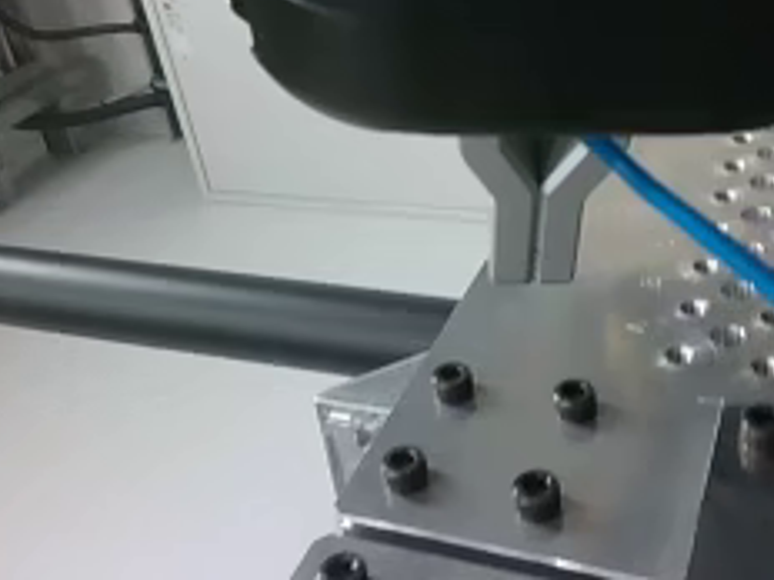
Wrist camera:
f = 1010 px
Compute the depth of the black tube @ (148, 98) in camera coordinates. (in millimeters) 1994 millimeters.
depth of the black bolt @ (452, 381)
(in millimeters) 240 millimeters.
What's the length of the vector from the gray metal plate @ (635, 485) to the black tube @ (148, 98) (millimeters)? 1916 millimeters.
